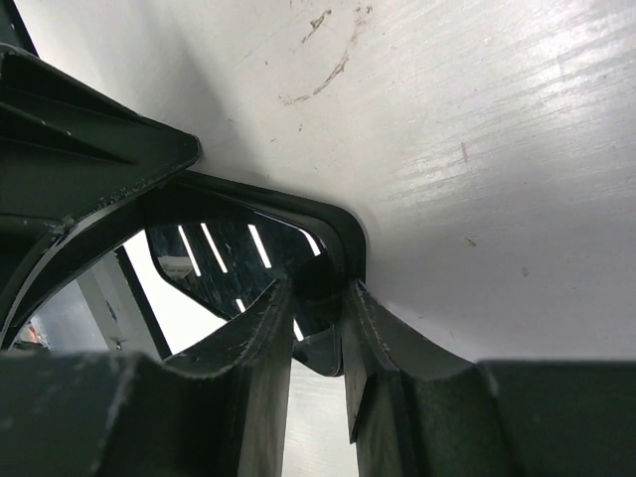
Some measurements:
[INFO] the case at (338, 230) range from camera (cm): 13.2
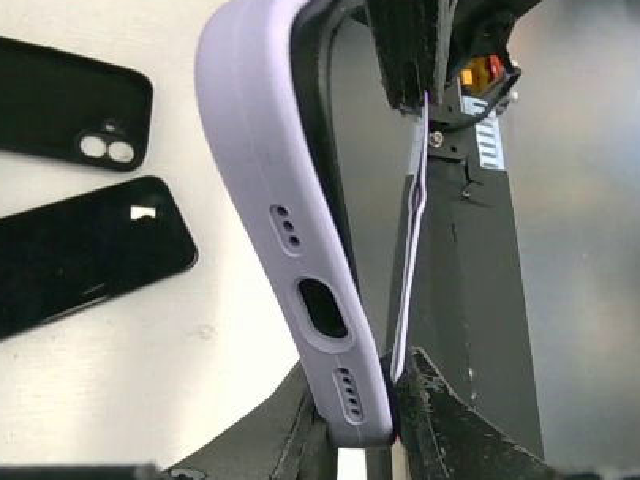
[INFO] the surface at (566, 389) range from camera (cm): 52.3
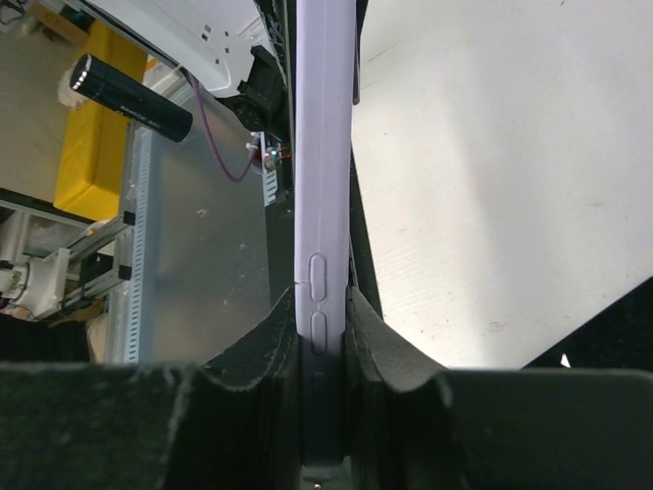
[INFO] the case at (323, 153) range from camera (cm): 9.3
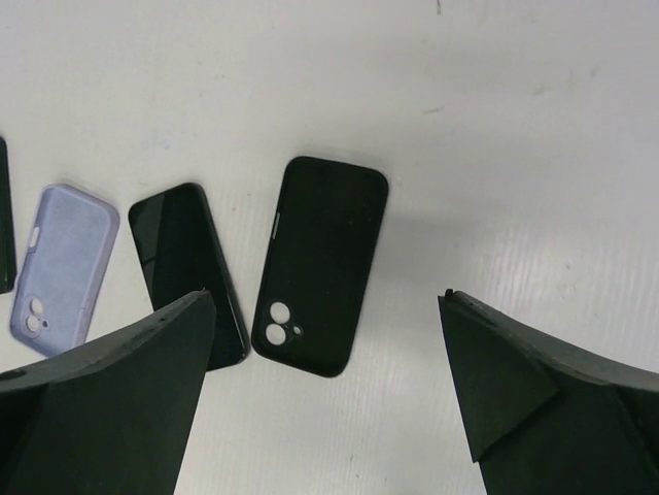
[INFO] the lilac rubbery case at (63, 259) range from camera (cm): 35.3
